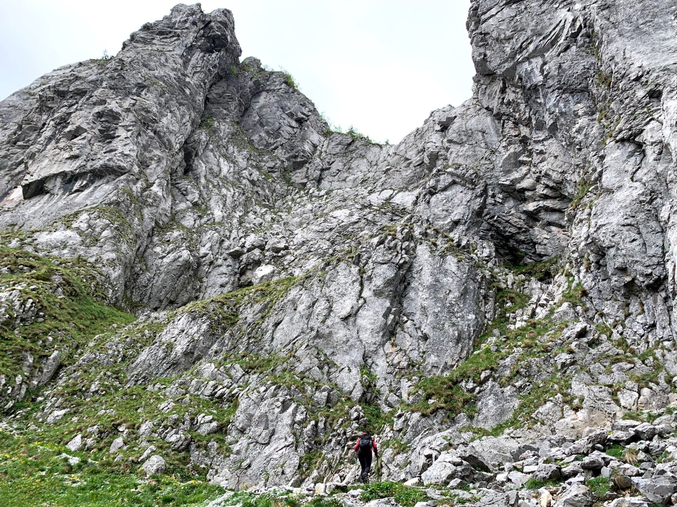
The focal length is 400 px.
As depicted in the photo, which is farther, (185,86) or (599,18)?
(185,86)

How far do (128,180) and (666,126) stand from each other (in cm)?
5103

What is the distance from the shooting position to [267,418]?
888 inches

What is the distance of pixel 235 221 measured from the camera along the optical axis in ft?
174

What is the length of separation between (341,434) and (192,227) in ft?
123

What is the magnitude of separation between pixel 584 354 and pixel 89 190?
50.8 meters

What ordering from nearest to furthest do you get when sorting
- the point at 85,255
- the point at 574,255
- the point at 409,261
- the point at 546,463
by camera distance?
the point at 546,463 < the point at 574,255 < the point at 409,261 < the point at 85,255

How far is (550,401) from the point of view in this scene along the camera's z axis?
18.9m

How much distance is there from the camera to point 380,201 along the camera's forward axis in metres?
49.3

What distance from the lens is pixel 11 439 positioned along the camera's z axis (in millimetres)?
21438

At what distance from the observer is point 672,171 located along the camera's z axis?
21000mm

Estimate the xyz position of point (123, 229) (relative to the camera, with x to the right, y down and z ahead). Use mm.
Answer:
(-23499, -2641, 43250)

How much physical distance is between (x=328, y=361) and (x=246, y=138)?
2086 inches

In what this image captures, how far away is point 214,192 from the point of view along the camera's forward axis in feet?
187

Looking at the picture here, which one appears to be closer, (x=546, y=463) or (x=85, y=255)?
(x=546, y=463)

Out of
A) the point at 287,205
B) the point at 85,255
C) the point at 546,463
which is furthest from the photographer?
the point at 287,205

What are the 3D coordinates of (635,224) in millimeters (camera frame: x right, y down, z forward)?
(16558, -1621, 22047)

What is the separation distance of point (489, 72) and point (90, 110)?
5172 cm

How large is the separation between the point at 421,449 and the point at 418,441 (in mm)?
1653

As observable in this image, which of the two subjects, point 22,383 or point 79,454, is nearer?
point 79,454

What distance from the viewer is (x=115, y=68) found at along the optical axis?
58000mm

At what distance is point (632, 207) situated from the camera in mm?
22625

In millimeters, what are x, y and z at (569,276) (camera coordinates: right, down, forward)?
(14905, 1492, 25547)
